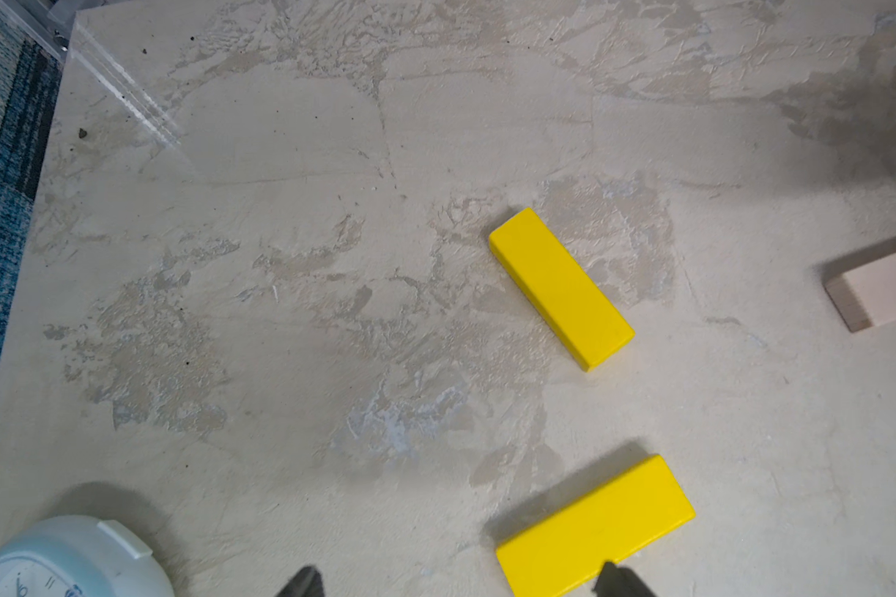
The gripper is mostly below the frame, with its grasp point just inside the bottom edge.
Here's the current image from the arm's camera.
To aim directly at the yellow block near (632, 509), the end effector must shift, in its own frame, down.
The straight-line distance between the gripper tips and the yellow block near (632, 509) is 12.4 centimetres.
